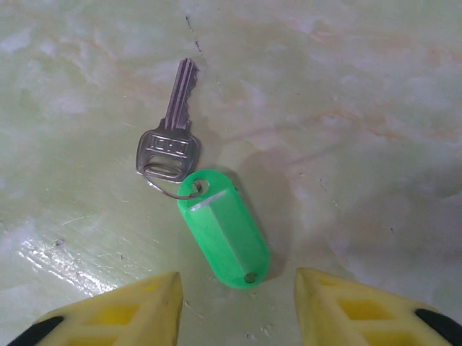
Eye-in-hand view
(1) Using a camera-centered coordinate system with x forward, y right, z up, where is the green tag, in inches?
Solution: [4.1, -0.2, -0.7]
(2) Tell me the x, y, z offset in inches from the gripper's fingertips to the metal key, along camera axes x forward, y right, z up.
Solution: [0.8, -1.1, 1.7]
